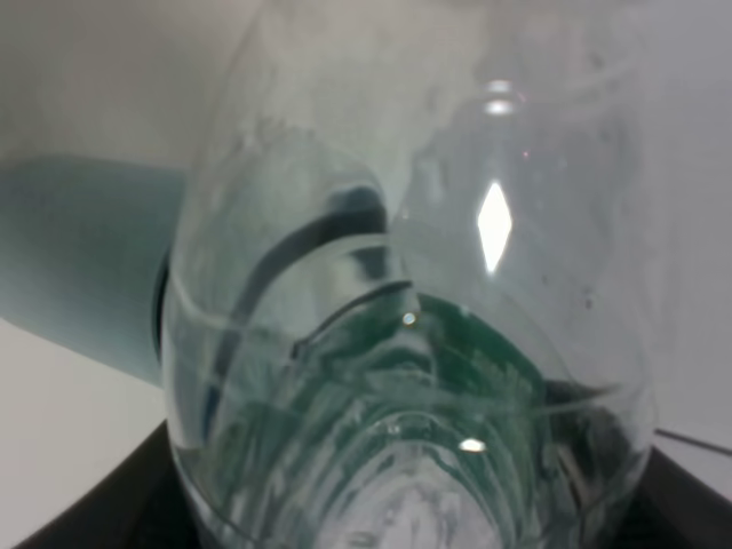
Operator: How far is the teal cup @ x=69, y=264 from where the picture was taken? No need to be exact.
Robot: That's 22 centimetres.
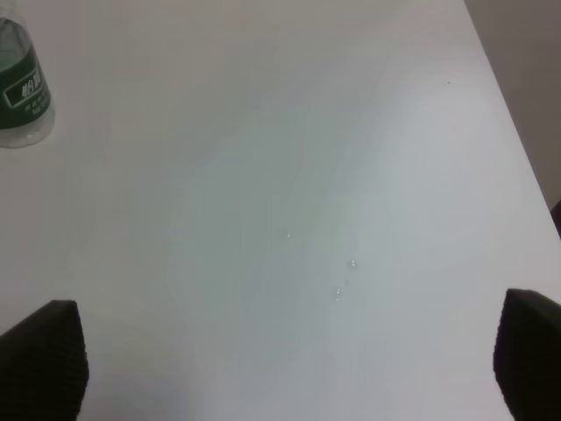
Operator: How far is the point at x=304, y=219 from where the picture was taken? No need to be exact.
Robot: That's 41 centimetres.
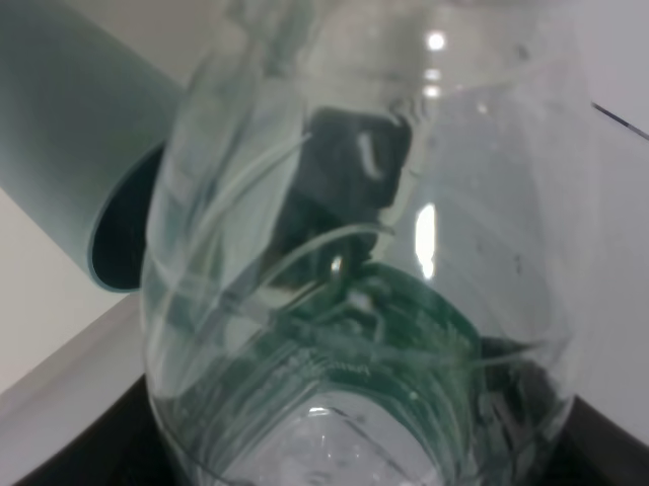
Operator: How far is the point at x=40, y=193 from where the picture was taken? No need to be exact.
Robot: That's 21 centimetres.
